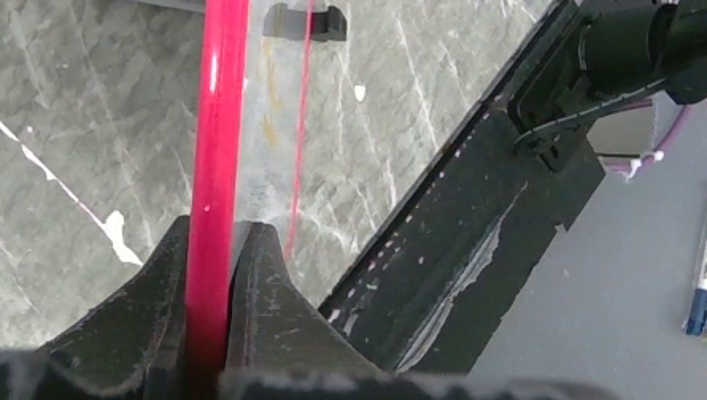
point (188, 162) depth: 36.6 cm
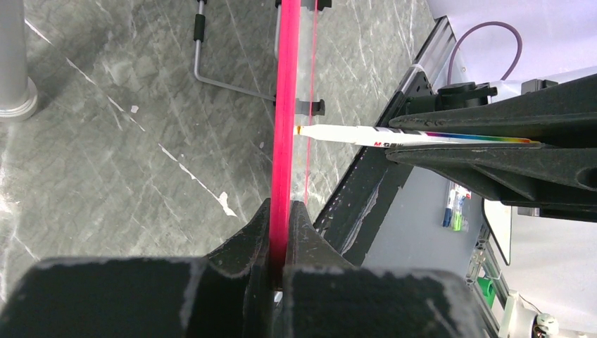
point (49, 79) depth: 24.0 cm
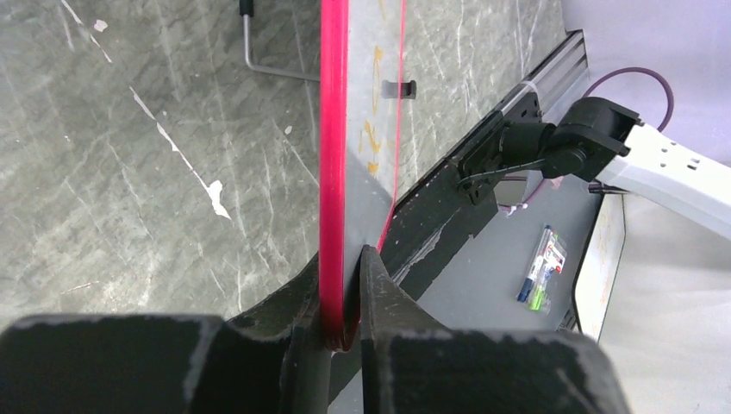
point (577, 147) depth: 41.1 cm
